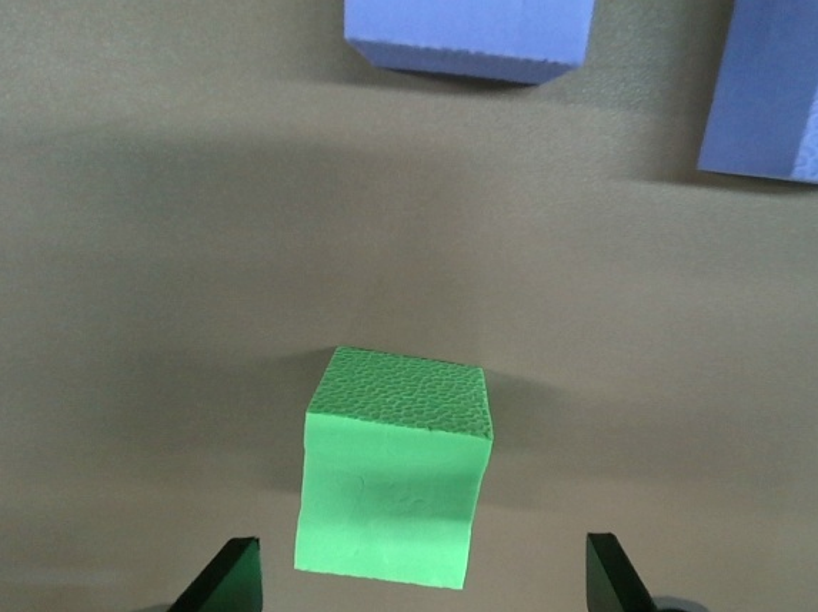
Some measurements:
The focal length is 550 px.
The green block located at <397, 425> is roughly 2 inches across.
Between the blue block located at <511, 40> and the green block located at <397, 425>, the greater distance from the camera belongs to the green block.
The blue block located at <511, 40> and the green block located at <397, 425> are 4 inches apart.
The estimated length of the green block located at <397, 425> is 3 inches.
